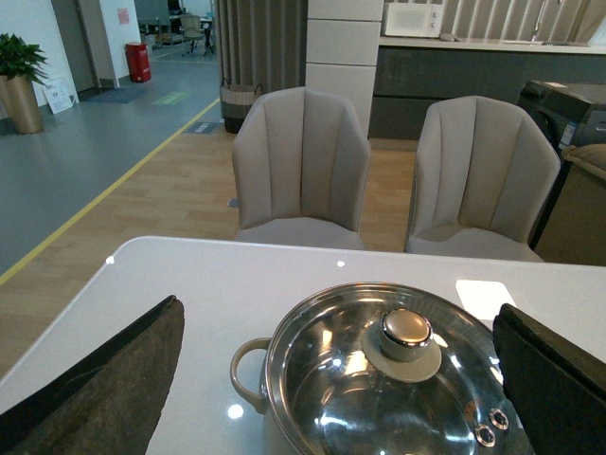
In the wrist cam view, is the pot at x=382, y=369 up or down from where the gripper points, and by how much? (Unit: centimeters) Format: JSON Positive means up.
Answer: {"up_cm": -18.6}
How far does the pot at x=382, y=369 sit to either side of the jaws? (Unit: centimeters) Format: JSON Use signs: + is left.
Answer: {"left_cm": -5.8}
How far forward along the gripper's pointing direction does the pot at x=382, y=369 sit relative to the gripper's fingertips? (Unit: centimeters) Format: JSON
Answer: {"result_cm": 13.8}
